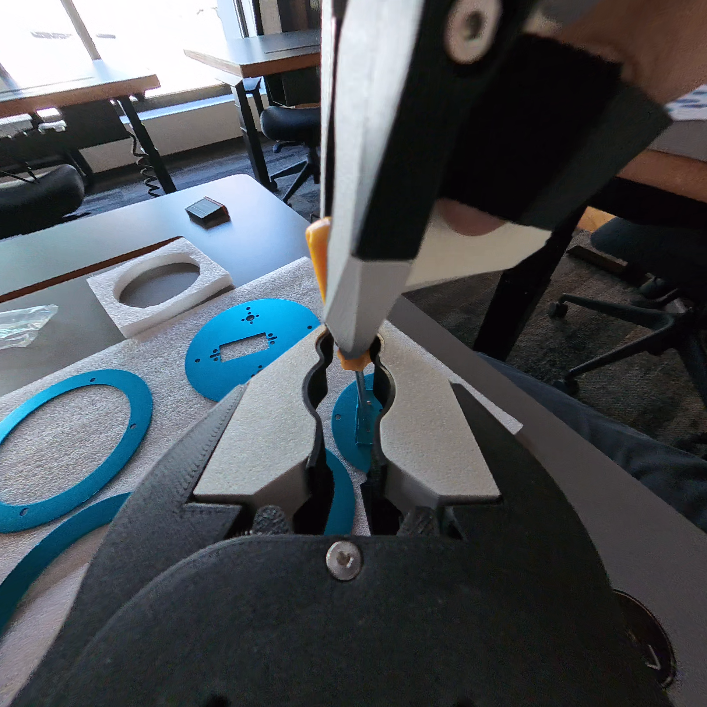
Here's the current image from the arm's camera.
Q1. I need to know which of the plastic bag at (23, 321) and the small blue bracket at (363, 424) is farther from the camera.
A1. The plastic bag.

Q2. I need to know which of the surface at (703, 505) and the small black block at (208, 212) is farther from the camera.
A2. The small black block at (208, 212).

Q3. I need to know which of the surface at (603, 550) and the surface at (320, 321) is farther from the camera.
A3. The surface at (320, 321).

